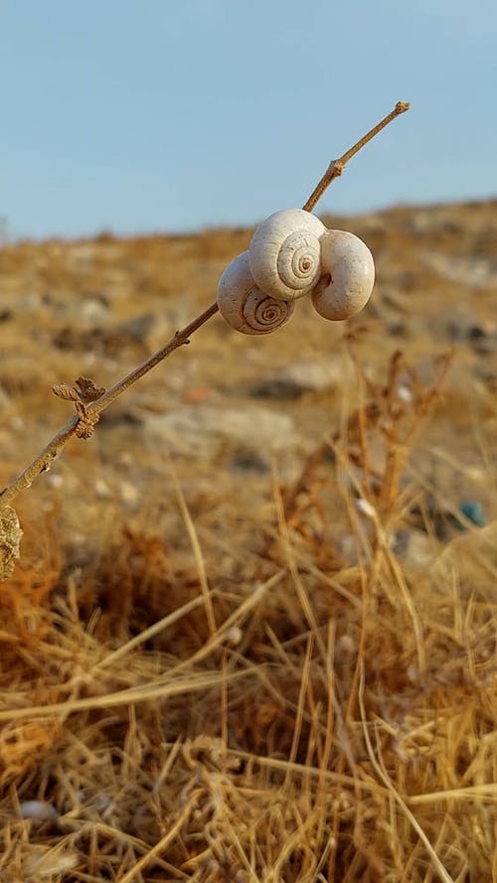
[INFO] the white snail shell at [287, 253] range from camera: 20 centimeters.
